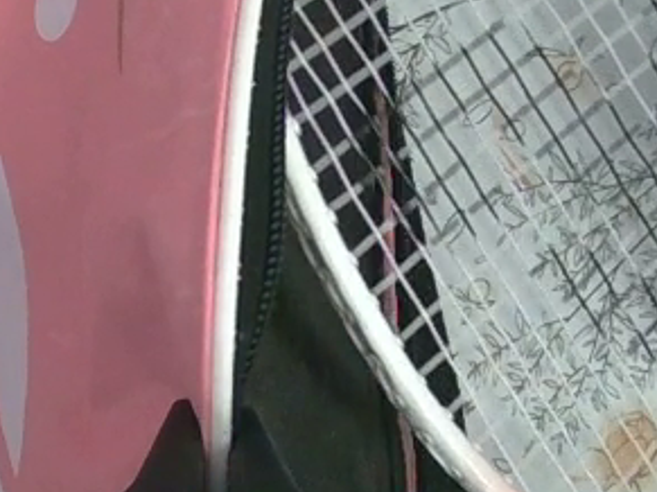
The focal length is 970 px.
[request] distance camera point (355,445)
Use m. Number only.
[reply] 0.255
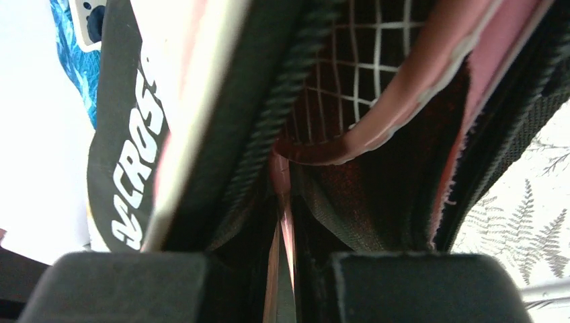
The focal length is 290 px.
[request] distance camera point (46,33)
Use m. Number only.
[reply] 0.529
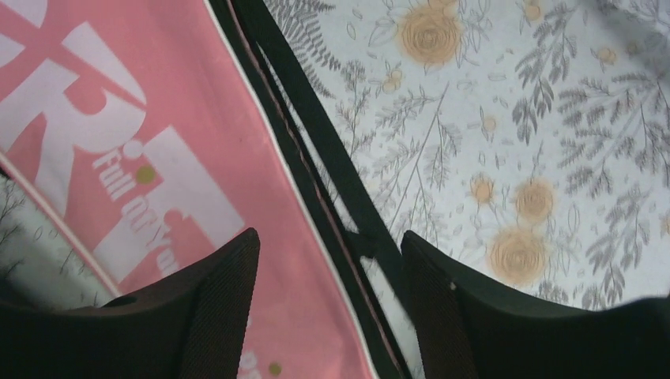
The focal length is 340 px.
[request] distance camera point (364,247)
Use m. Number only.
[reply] 0.241
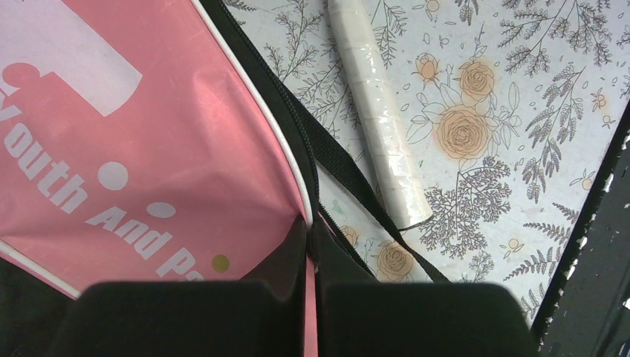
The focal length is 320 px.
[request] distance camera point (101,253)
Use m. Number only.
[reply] 0.162
